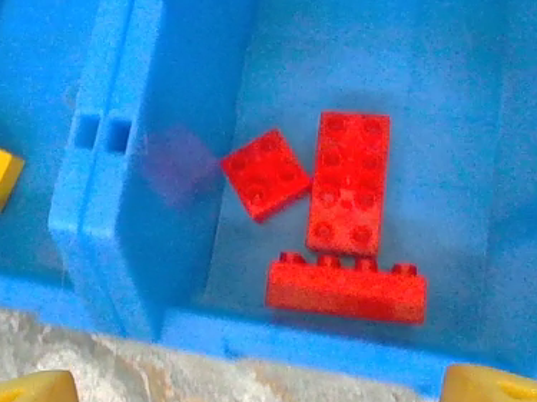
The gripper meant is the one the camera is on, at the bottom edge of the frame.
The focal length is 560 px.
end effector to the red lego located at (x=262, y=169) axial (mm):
166
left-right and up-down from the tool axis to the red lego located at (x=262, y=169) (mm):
right: 4, then down: 32
